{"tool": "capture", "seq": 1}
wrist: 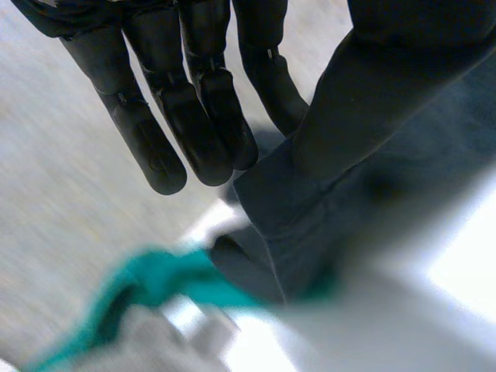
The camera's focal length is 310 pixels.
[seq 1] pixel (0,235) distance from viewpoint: 531 mm
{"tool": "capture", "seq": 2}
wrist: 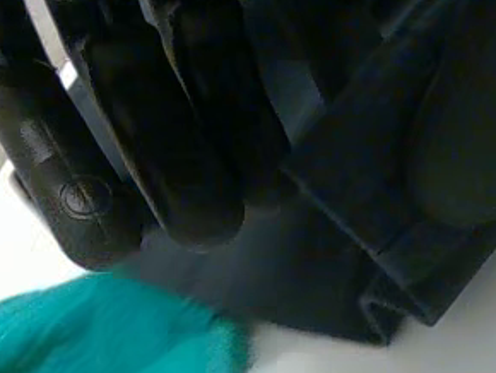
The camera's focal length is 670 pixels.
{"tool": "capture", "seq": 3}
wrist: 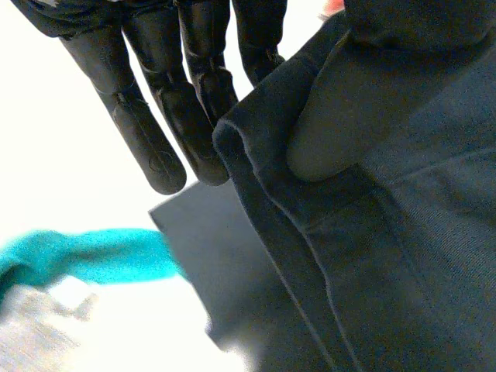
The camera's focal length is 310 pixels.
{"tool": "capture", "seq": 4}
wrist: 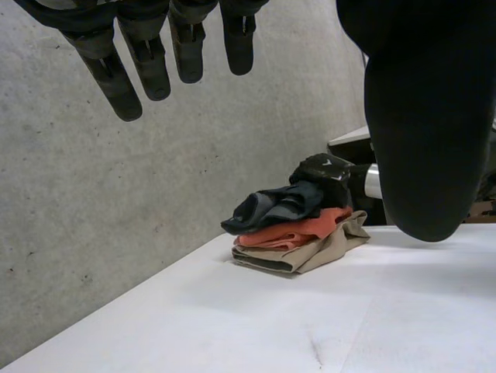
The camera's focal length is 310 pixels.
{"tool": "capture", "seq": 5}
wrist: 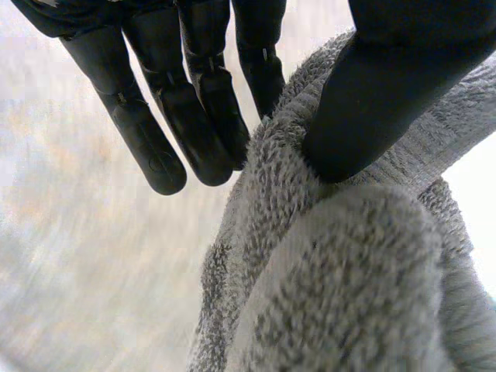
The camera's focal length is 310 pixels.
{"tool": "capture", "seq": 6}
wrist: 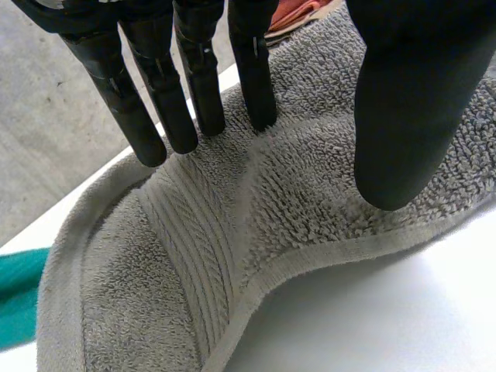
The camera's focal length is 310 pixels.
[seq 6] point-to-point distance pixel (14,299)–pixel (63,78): 487 mm
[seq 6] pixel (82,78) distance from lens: 599 mm
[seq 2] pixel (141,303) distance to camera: 220 mm
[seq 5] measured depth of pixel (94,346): 492 mm
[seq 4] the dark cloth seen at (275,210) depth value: 583 mm
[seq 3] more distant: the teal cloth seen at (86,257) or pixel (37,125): Pixel (37,125)
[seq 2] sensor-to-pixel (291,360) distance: 169 mm
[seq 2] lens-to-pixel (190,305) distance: 206 mm
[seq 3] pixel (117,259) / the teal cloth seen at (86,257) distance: 61 mm
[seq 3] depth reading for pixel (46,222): 621 mm
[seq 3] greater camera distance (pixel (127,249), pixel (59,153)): Pixel (59,153)
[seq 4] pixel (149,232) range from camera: 779 mm
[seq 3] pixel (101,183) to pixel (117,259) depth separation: 302 mm
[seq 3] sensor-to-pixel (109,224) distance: 536 mm
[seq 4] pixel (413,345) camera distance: 335 mm
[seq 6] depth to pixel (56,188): 554 mm
